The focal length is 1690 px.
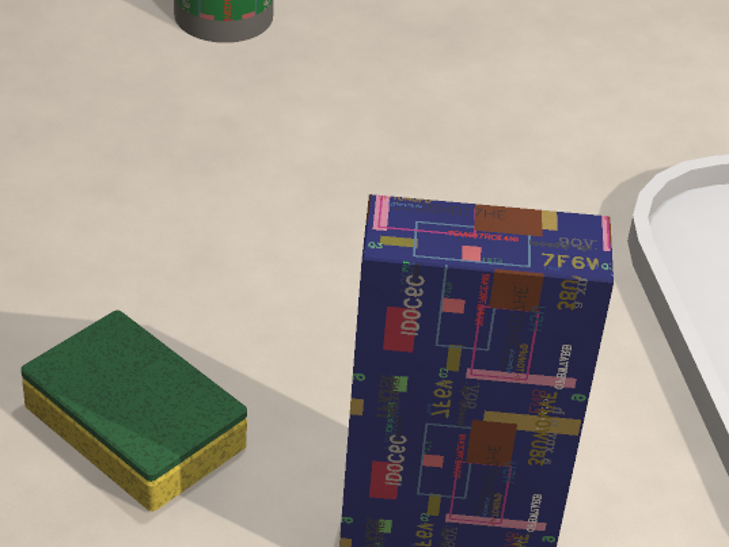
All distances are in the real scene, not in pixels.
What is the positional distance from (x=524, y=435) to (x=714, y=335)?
0.705 feet

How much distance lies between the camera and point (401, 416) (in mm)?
631

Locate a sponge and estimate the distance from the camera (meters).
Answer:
(135, 409), 0.725 meters

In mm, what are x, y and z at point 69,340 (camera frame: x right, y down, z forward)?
(-132, 30, 754)

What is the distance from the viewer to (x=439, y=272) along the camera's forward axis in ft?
1.91

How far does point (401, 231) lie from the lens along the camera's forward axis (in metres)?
0.59

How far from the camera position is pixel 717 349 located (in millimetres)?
809

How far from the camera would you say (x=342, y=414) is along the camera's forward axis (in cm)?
76.6

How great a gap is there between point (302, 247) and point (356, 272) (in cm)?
3.2

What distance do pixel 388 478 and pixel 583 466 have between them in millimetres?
131

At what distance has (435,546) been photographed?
2.231 feet

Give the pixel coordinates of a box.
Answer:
(470, 388)

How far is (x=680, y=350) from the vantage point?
0.80 m

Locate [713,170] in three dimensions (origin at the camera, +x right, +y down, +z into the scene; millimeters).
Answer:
(185, -55, 897)

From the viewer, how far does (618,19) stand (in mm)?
1026
